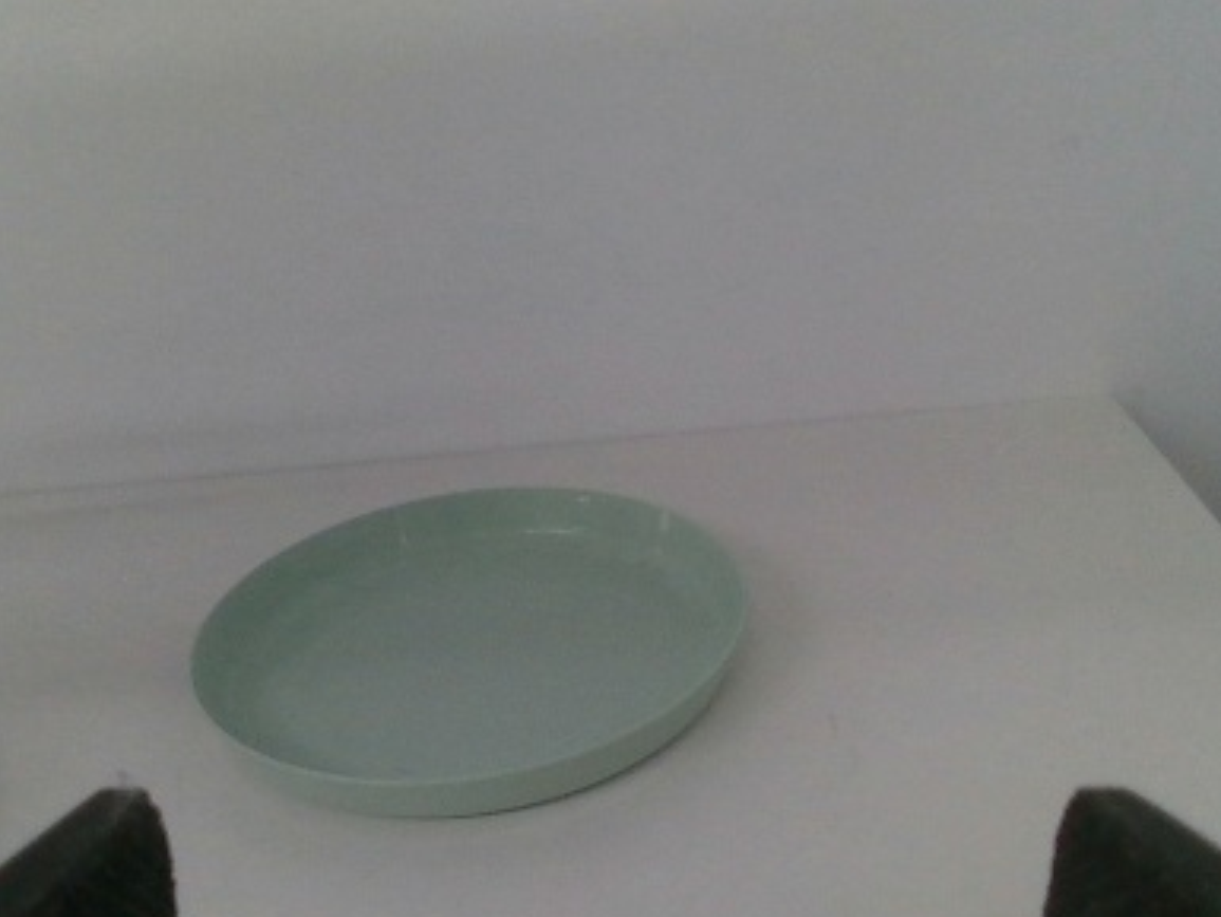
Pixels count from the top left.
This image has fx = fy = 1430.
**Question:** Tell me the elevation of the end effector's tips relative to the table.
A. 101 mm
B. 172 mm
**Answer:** B

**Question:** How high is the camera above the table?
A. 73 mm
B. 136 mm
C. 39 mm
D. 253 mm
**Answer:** D

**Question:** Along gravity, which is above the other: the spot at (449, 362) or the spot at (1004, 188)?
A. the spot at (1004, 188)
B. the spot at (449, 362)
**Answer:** A

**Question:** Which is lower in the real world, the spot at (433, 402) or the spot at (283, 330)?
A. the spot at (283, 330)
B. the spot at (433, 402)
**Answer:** B

